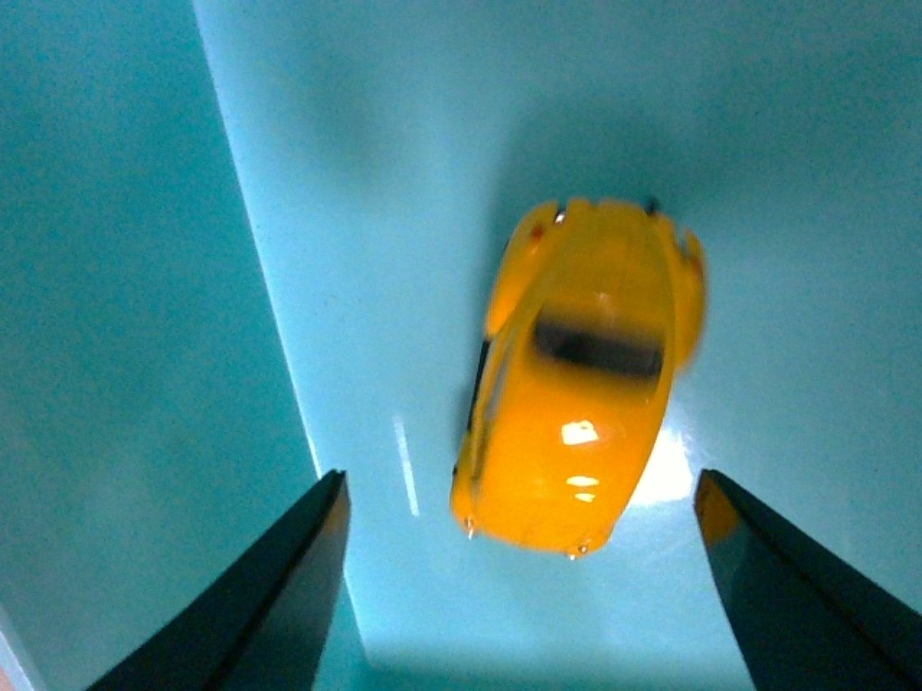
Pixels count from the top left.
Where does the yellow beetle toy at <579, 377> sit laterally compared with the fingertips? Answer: My estimate is 1.4 cm to the right.
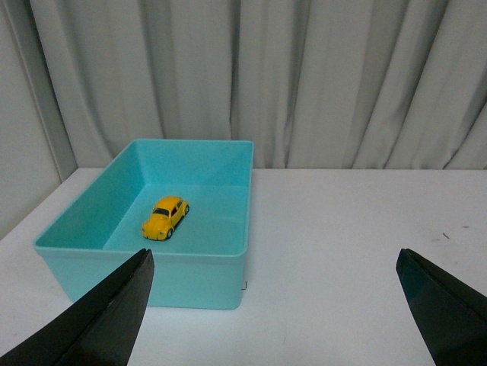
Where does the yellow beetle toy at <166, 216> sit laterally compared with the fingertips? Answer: My estimate is 12.9 cm to the left.
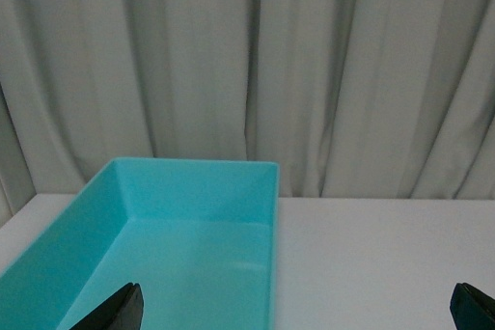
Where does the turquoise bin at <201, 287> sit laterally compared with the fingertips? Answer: My estimate is 7.5 cm to the left.
